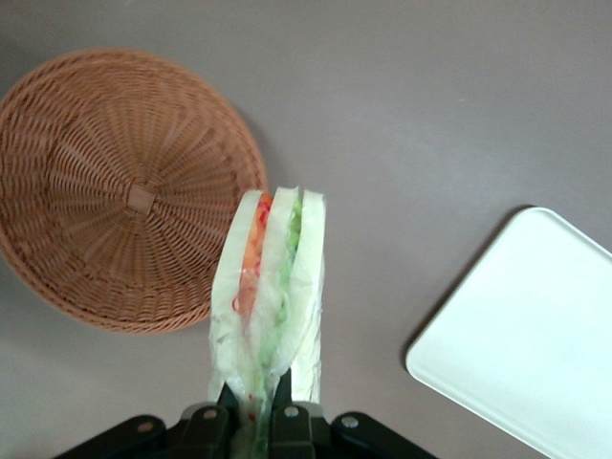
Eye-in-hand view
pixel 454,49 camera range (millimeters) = 396
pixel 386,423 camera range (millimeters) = 509
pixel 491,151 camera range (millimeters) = 422
